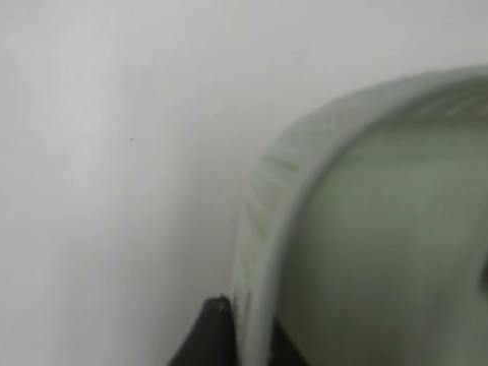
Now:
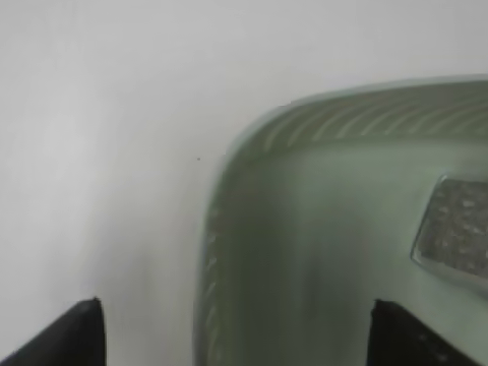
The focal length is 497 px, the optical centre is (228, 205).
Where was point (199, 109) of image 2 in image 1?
out of view
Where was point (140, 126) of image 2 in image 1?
out of view
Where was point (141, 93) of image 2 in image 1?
out of view
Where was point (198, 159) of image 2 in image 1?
out of view
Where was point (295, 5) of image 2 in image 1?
out of view
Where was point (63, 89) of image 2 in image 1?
out of view
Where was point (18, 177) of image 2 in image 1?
out of view
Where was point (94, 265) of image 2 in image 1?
out of view
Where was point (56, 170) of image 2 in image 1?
out of view
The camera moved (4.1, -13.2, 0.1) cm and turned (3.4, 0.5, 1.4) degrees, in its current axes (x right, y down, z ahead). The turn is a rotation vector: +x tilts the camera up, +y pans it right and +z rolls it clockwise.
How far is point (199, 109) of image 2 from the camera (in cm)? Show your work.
In image 1: out of view, so can't triangulate
Depth ≈ 20.8 cm
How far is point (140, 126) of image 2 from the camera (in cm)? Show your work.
In image 1: out of view, so can't triangulate
Depth ≈ 20.6 cm
